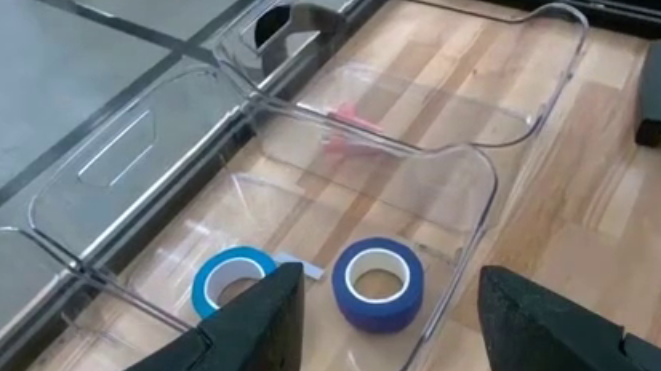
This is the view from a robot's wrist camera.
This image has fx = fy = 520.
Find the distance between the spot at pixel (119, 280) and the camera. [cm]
40.5

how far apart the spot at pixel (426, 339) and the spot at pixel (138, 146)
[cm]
25.2

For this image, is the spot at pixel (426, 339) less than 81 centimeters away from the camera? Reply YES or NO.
YES

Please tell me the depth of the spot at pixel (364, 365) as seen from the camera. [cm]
33.8

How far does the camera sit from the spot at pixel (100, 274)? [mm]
399

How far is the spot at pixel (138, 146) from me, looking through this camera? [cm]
39.2

